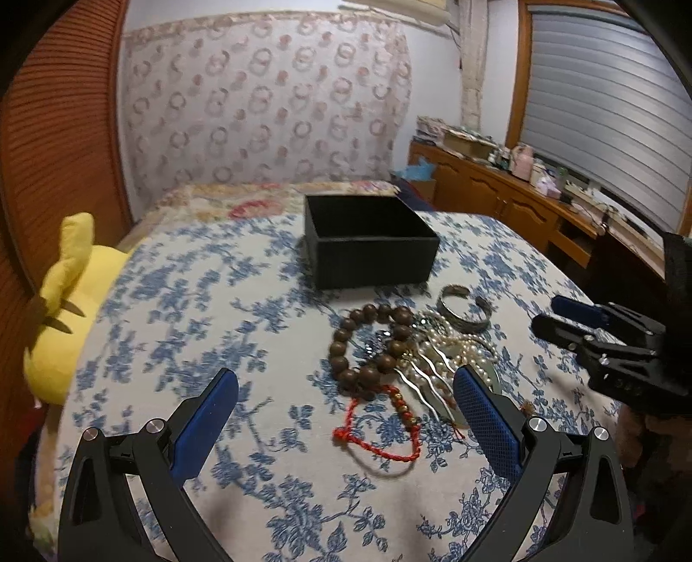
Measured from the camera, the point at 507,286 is 30.4 centimeters away.
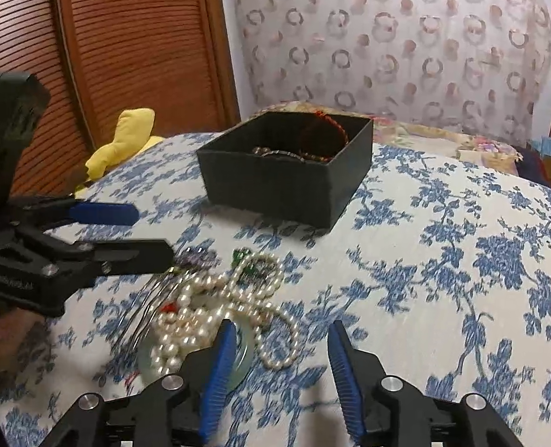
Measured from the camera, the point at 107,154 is 60.5 centimeters away.
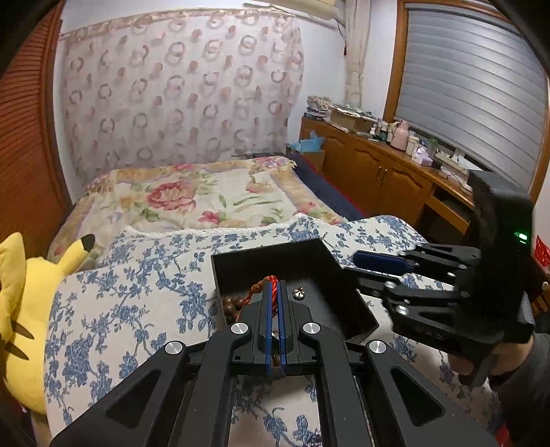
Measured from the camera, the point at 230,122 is 175.5 centimeters away.
